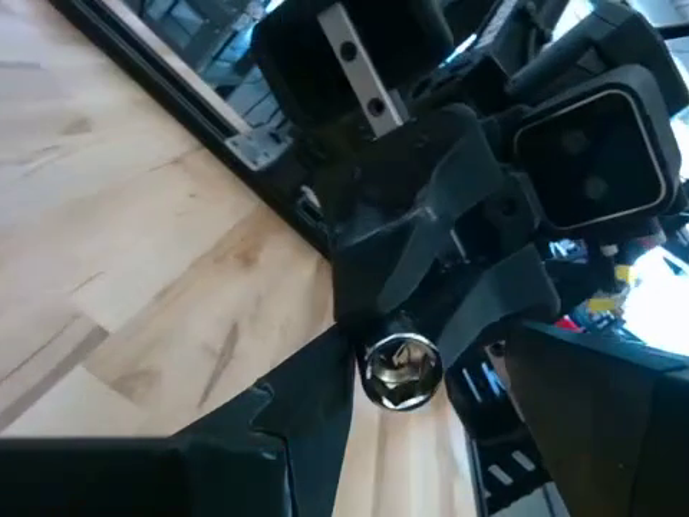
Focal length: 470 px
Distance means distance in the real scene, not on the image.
Measured point to point, the point at (211, 194) and the point at (404, 250) are 0.424 m apart.
The point at (404, 250) has a depth from the camera of 0.115 m.
Measured from the camera, the point at (435, 332) is 0.117 m away.
The point at (66, 30) lies at a distance from the point at (487, 160) of about 0.538 m.
The estimated distance from the point at (125, 372) to the point at (557, 440) is 0.267 m.
Of the point at (487, 160) and the point at (66, 30), the one nearer the lens is the point at (487, 160).
The distance between the camera and the point at (125, 372) comes out to 0.283 m.
